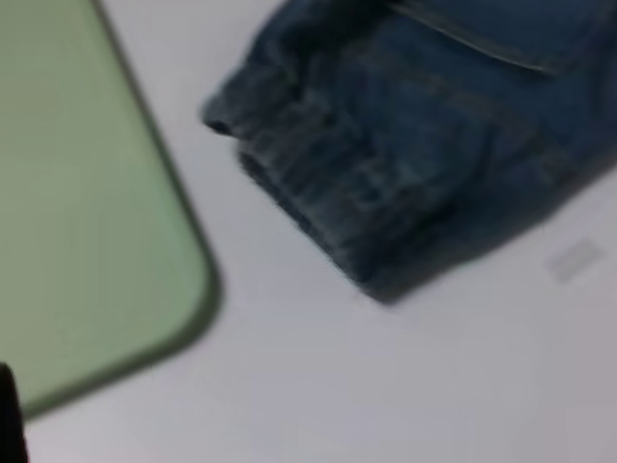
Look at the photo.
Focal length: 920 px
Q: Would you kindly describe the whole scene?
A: A piece of dark blue denim clothing lies on a plain pale surface, with part of a flat green item with a rounded corner to its left. A small dark shape shows at the lower left edge, and there is a faint grey rectangular mark on the surface at the right. The picture is somewhat blurry.
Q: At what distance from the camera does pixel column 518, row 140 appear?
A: Around 448 millimeters.
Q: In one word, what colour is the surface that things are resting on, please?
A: White
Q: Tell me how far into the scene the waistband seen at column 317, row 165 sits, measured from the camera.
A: The camera is 442 millimeters from the waistband seen at column 317, row 165.
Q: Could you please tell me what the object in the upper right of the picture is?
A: It is a dark blue denim garment with a gathered, elastic-looking edge.
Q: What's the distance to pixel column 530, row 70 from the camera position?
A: Estimated at 468 millimeters.
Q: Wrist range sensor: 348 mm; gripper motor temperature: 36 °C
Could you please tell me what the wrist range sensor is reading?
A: It reads 348 mm.
